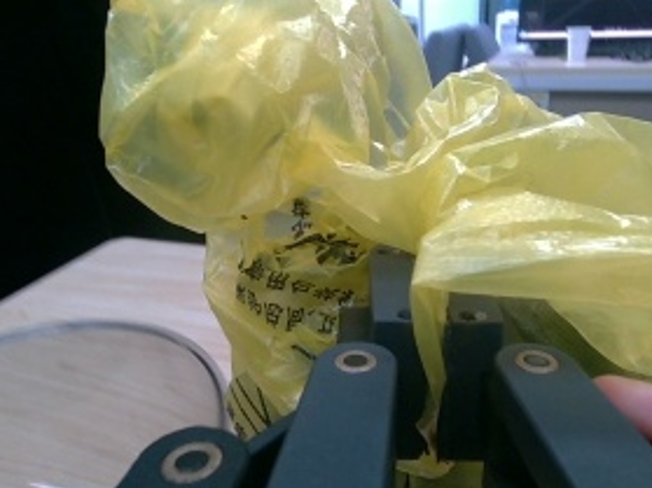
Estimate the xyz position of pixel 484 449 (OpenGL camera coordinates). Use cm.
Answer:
(2.5, -3.3, -7.8)

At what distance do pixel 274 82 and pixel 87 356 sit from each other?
1.516 ft

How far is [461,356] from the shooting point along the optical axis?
0.252ft

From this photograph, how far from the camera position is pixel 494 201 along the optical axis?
9.3 centimetres

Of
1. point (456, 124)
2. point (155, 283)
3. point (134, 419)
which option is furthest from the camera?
point (155, 283)

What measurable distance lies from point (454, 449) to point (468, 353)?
0.054 feet

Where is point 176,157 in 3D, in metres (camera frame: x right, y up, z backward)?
(-0.031, 0.018, -0.111)

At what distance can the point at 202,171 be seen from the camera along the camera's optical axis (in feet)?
0.366

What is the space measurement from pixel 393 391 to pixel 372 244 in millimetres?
50

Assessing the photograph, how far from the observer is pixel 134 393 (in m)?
0.435

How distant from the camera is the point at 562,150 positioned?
0.105 m

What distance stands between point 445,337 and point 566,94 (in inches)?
61.63

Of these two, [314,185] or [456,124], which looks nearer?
[314,185]

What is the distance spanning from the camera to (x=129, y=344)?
19.83 inches

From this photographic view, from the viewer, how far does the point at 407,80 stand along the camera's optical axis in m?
0.158

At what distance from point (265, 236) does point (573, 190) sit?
69 mm

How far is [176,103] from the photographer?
10.4cm

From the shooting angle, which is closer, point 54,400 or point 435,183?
point 435,183

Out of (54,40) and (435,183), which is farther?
(54,40)

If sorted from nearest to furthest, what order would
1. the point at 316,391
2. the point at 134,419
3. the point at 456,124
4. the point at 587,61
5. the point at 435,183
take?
the point at 316,391
the point at 435,183
the point at 456,124
the point at 134,419
the point at 587,61

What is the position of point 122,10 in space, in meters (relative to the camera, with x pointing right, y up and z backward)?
(-0.049, 0.057, -0.130)

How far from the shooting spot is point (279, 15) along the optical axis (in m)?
0.117

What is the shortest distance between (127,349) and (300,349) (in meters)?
0.423
